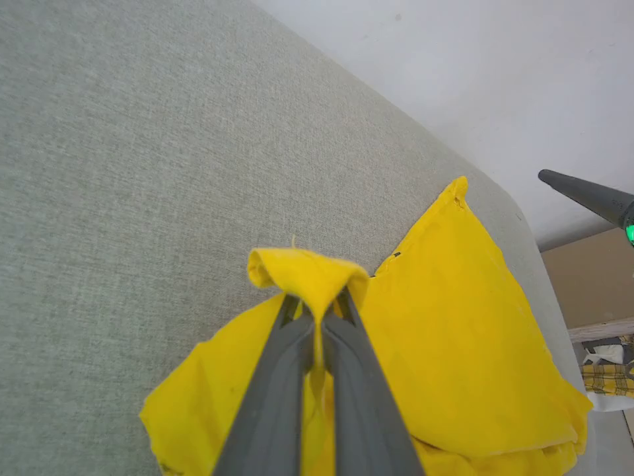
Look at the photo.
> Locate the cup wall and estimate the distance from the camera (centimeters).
No cup wall in view, so I can't say.
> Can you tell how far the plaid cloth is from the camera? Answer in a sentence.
The depth of the plaid cloth is 104.1 centimetres.
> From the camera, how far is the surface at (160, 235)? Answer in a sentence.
In this image, the depth of the surface at (160, 235) is roughly 15.4 centimetres.
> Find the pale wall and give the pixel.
(502, 79)
